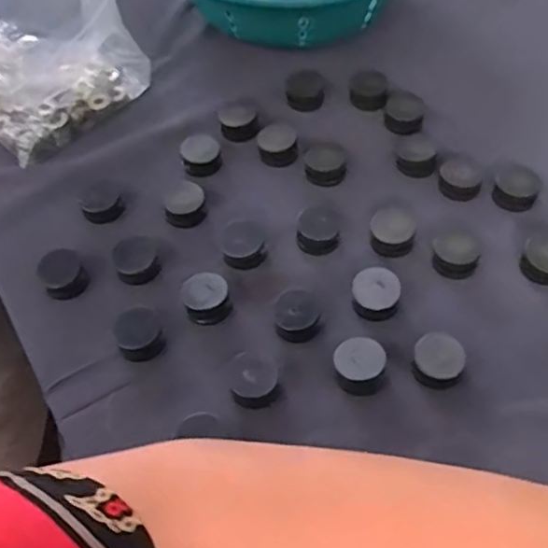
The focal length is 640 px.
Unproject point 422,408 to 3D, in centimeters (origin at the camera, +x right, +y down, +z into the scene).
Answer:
(9.6, 8.7, 41.4)

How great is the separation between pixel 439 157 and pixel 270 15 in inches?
7.84

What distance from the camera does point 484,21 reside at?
0.633 metres

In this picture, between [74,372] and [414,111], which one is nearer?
[74,372]

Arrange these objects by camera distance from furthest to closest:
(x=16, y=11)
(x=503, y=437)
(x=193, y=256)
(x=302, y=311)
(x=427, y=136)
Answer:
(x=16, y=11) → (x=427, y=136) → (x=193, y=256) → (x=302, y=311) → (x=503, y=437)

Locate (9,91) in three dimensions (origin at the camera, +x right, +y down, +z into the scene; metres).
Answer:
(-0.233, -0.161, 0.571)

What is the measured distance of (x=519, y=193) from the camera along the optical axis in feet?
1.611

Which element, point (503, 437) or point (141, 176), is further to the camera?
point (141, 176)

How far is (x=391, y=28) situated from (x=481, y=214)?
24.3 centimetres

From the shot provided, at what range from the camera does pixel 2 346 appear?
63.1 cm

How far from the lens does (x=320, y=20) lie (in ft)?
1.982

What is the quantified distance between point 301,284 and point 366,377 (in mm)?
89

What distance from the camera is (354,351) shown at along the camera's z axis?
1.361 feet

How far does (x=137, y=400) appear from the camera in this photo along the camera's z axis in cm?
42.6

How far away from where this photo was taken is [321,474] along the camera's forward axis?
0.273 m

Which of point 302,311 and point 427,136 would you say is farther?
point 427,136

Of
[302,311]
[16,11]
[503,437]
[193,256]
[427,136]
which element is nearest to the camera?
[503,437]

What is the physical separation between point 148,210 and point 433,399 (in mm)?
263

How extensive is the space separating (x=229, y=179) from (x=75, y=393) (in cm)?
21.2

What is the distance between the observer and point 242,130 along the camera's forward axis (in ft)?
1.807

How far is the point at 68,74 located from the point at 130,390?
0.936ft

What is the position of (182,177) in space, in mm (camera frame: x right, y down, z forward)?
(-75, -78, 529)

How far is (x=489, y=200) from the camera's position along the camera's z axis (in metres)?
0.511
